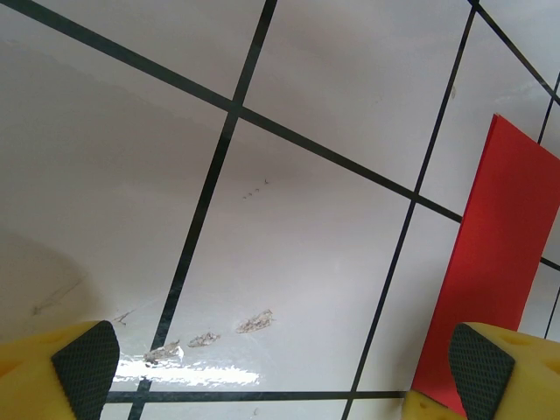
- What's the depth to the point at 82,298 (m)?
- roughly 0.100 m
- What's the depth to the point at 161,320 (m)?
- roughly 0.113 m
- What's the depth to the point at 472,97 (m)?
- roughly 0.179 m
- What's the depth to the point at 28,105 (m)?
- roughly 0.088 m
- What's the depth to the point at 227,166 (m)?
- roughly 0.117 m
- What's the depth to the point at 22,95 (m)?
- roughly 0.087 m
